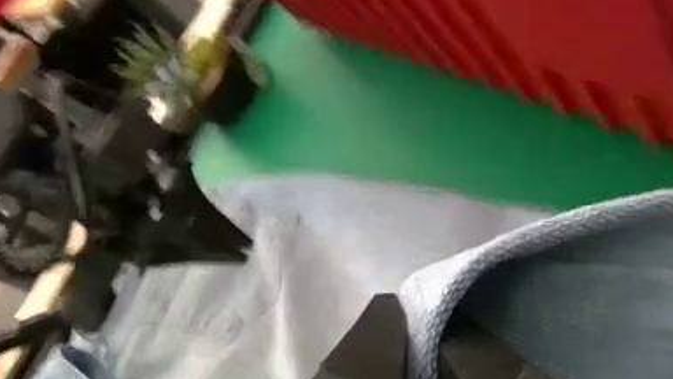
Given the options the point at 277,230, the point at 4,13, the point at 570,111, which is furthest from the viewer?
the point at 4,13

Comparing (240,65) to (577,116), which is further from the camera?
(240,65)

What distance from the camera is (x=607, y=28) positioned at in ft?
0.795

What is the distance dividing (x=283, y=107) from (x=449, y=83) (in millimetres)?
204

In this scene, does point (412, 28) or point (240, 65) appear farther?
point (240, 65)

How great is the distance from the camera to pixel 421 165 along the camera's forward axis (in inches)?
17.41

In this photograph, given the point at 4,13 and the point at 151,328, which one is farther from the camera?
the point at 4,13

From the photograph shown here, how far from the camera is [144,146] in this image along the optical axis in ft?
1.312

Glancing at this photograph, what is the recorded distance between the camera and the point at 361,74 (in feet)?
1.803

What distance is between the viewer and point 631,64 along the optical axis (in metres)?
0.257

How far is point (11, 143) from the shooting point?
0.331 meters

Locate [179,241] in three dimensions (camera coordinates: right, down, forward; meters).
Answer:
(-0.115, 0.038, 0.418)

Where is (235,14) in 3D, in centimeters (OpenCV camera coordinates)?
(-13.3, -23.0, 77.2)

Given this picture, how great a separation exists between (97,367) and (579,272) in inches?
19.79

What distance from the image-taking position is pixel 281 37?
68.5 cm

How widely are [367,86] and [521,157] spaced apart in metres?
0.192

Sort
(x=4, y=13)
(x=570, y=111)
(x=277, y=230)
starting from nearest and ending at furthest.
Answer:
(x=570, y=111) → (x=277, y=230) → (x=4, y=13)

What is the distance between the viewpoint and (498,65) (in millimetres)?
373

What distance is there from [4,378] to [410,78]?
0.547 m

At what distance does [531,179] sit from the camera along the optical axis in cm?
37.4

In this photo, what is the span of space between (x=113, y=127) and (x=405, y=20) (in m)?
0.216

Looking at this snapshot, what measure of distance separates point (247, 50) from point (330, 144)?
0.218m

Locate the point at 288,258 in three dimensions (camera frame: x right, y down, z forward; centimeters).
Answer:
(-4.0, 5.8, 47.4)
